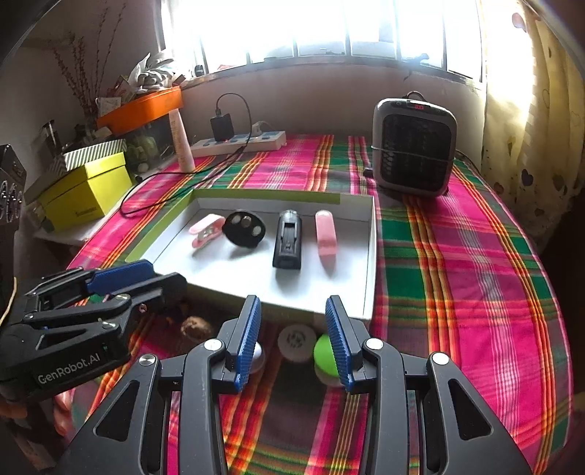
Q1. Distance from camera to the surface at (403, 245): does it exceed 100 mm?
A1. Yes.

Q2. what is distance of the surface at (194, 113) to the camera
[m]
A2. 0.580 m.

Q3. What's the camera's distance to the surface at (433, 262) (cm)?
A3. 19.7 cm.

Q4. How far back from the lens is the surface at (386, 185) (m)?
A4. 0.293 m.

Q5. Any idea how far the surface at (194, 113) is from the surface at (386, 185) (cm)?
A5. 62.4 cm.

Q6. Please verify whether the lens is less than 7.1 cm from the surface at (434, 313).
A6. No.

